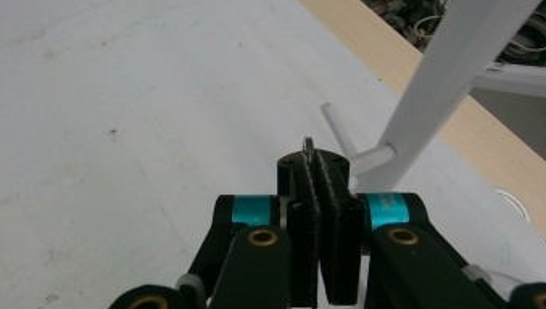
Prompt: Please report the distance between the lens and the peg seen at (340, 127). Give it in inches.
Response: Along the camera's viewing axis, the peg seen at (340, 127) is 8.0 inches out.

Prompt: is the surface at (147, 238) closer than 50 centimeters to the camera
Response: Yep

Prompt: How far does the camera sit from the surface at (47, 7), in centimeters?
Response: The camera is separated from the surface at (47, 7) by 39.9 centimeters.

